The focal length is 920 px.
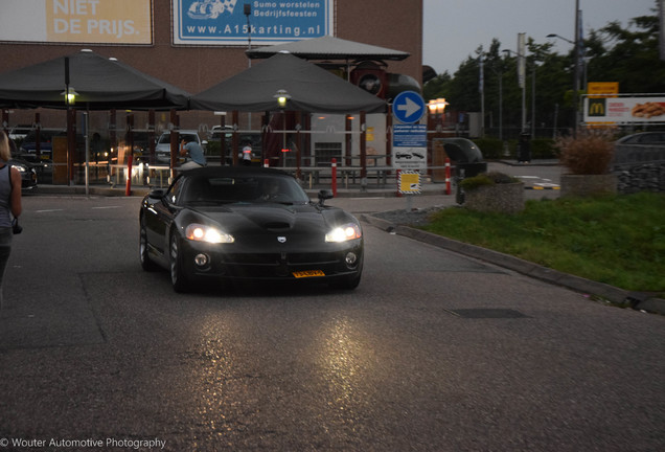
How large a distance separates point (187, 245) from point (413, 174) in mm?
11334

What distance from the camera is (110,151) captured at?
2962 centimetres

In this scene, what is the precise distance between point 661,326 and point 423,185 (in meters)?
21.9

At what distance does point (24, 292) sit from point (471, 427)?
5.89 m

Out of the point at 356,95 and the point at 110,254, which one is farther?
the point at 356,95

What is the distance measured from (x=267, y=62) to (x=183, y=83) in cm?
3341

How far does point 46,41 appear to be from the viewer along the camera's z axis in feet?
190

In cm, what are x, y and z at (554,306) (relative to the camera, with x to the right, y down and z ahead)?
(224, 81, 927)

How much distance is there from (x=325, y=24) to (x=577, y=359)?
51.3 meters

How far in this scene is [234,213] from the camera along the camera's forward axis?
9328 mm

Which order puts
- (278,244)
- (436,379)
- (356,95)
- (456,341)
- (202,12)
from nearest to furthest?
(436,379)
(456,341)
(278,244)
(356,95)
(202,12)

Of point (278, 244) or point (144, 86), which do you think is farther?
point (144, 86)

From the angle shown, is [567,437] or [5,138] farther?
[5,138]

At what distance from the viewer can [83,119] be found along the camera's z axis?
1027 inches

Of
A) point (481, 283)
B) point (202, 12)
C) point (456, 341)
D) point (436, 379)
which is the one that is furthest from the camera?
point (202, 12)

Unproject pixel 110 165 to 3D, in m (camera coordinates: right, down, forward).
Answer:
(-6.95, -1.88, 28.78)

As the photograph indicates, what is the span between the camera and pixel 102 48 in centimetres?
5844

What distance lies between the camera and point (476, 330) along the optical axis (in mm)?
7672

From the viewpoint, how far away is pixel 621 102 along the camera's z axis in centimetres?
5000

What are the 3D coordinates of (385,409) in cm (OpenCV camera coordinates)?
(29, 102, 513)

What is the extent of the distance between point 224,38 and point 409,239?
43508 millimetres

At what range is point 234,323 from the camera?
7676mm

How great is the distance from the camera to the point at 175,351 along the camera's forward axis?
6578mm
